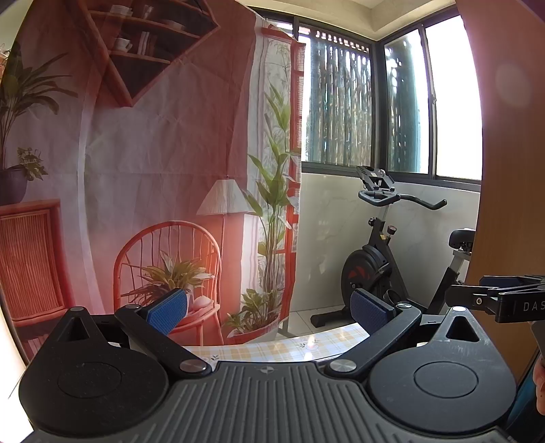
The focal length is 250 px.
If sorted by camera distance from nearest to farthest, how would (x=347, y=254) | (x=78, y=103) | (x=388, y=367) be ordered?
(x=388, y=367)
(x=78, y=103)
(x=347, y=254)

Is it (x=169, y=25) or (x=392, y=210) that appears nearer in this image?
(x=169, y=25)

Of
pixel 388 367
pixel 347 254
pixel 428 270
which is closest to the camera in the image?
pixel 388 367

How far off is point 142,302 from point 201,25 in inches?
36.78

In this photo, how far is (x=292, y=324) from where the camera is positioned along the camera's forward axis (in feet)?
5.318

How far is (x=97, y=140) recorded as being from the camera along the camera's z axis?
0.515 m

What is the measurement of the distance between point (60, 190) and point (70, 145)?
0.112 m

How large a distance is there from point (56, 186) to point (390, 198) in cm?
123.2

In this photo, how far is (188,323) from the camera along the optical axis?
0.827m

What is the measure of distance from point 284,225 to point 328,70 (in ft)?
4.547

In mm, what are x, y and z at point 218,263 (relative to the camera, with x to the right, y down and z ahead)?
(-179, 118, 919)

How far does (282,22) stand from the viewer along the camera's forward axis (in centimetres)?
148.3

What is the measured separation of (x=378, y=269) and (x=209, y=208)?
1026 mm

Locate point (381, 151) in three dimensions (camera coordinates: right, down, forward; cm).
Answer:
(91.7, -63.9, 183.7)

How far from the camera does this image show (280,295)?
124.5 cm

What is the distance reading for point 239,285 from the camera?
40.55 inches

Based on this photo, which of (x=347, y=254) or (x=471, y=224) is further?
(x=347, y=254)

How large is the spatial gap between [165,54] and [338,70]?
63.22 inches

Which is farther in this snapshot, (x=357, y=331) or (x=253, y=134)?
(x=253, y=134)

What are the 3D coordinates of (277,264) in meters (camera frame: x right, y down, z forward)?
(0.045, 0.156, 1.186)

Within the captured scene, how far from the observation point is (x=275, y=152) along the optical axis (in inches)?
41.56

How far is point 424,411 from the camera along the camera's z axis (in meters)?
0.038

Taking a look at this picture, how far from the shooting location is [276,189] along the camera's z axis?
43.44 inches
